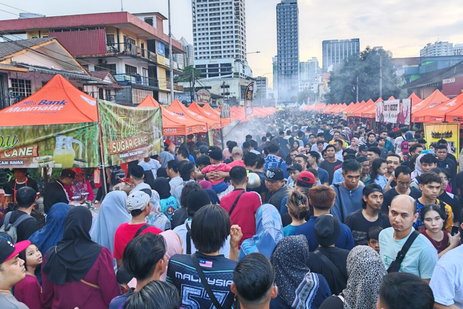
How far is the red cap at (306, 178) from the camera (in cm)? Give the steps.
Opposite edges: (297, 177), (315, 181)
Actual size ≈ 17.6 cm
Size in the image = √((315 - 297)² + (181 - 177)²) = 18 px
Focal length ≈ 350 px
Depth = focal length × actual size / size in the image = 350 × 17.6 / 18 = 342.2 cm
